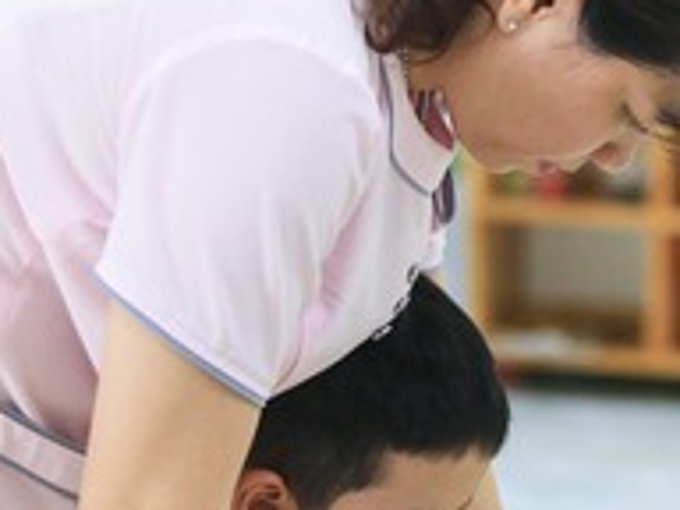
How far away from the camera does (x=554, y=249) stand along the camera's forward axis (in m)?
7.32

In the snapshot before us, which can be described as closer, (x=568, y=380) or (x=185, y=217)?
(x=185, y=217)

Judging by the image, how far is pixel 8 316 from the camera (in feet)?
5.60

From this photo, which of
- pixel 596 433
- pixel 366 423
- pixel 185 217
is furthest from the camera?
pixel 596 433

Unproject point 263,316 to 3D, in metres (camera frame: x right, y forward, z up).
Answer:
(-0.04, 1.55, -0.03)

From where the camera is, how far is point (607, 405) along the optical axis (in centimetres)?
682

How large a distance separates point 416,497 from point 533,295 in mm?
5477

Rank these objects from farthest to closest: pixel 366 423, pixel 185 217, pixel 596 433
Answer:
pixel 596 433 > pixel 366 423 > pixel 185 217

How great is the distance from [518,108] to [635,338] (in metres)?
5.51

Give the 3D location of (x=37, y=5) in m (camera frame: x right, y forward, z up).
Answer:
(-0.17, 1.65, 0.14)

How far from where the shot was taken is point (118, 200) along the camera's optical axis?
1586mm

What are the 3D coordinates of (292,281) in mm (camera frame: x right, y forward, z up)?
(-25, 1560, -14)

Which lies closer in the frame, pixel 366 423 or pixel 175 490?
pixel 175 490

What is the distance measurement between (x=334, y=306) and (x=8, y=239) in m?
0.19

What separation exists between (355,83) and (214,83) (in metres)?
0.08

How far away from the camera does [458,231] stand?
7.30 meters

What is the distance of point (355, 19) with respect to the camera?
1594 mm

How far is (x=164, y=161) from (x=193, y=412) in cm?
13

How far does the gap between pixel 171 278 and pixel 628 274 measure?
19.2ft

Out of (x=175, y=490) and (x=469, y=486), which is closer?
(x=175, y=490)

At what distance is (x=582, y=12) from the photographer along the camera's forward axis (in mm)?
1606

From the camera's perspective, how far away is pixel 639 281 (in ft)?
24.0

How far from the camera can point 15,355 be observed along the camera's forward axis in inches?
67.8
